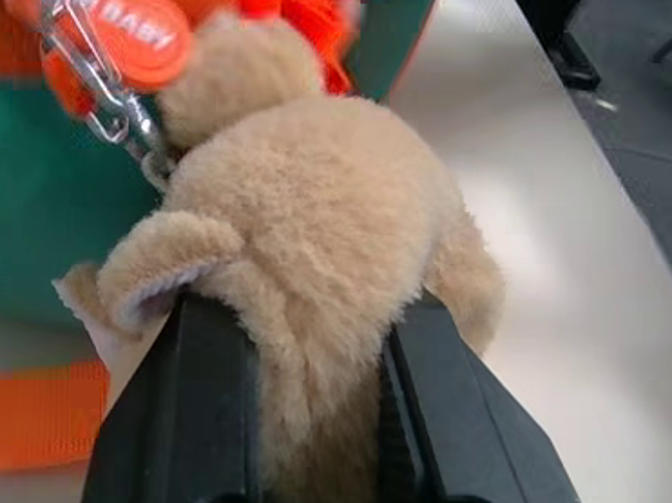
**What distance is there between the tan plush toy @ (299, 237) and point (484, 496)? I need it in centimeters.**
3.1 cm

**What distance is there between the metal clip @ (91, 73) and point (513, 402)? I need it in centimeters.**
6.1 cm

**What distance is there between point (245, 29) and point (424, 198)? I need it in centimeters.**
3.8 cm

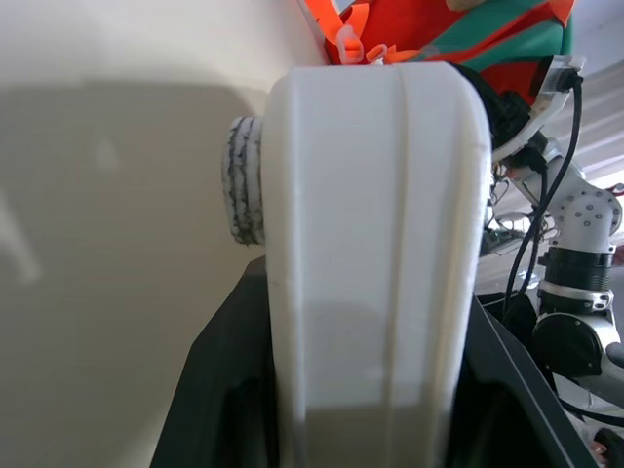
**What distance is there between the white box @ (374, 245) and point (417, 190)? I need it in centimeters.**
1.0 cm

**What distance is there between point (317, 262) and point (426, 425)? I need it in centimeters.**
3.1 cm

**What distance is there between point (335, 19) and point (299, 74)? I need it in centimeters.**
35.0 cm

